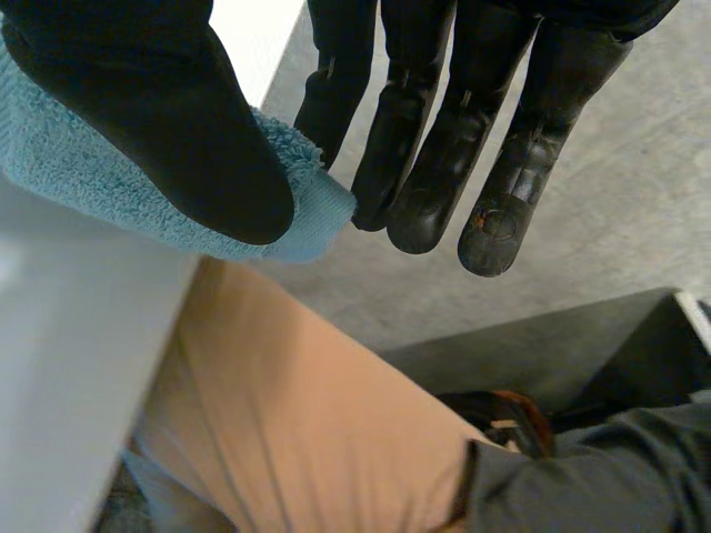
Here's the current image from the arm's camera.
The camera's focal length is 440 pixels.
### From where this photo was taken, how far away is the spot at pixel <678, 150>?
Close to 73.8 centimeters.

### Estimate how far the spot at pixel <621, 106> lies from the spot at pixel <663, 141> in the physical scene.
Roughly 11.3 centimeters in a straight line.

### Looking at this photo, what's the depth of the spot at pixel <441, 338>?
I'd say 118.8 centimeters.

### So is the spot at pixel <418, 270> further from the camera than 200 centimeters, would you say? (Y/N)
N

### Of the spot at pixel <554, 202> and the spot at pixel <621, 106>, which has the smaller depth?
The spot at pixel <621, 106>.

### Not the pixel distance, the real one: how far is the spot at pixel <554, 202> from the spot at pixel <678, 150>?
Estimated: 20.8 centimeters.

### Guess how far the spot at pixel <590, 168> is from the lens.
Somewhere near 77.4 centimeters.

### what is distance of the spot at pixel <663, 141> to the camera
Around 72.8 centimeters.

